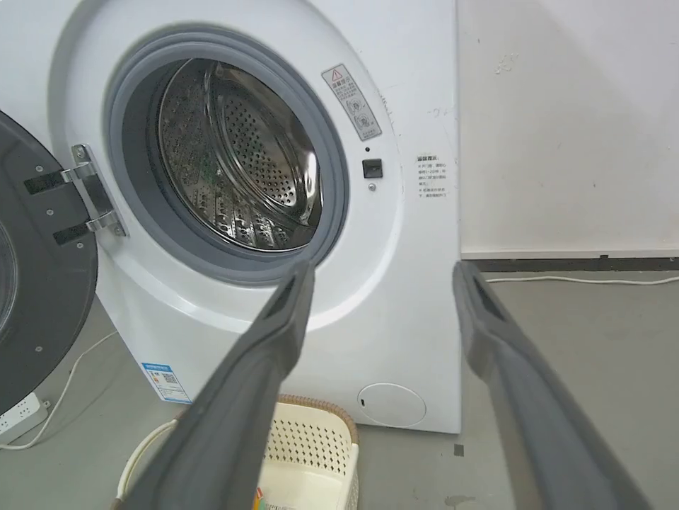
[INFO] estimated depth of the plain white wall at (631, 106): 68.4 centimeters.
[INFO] the black skirting strip at (631, 264) depth (from camera): 83.8 centimeters.
[INFO] far object the spot at pixel (303, 63) vs the spot at pixel (550, 93): The spot at pixel (550, 93).
[INFO] deeper object, the spot at pixel (646, 34) vs the spot at pixel (446, 121): The spot at pixel (646, 34).
[INFO] the spot at pixel (580, 323) depth estimate: 74.8 centimeters.
[INFO] viewer distance to the spot at pixel (264, 200): 87.0 centimeters.
[INFO] camera depth of the spot at pixel (4, 401): 49.4 centimeters.
[INFO] the black skirting strip at (631, 264) ↔ the spot at pixel (550, 93) distance: 50.5 centimeters.
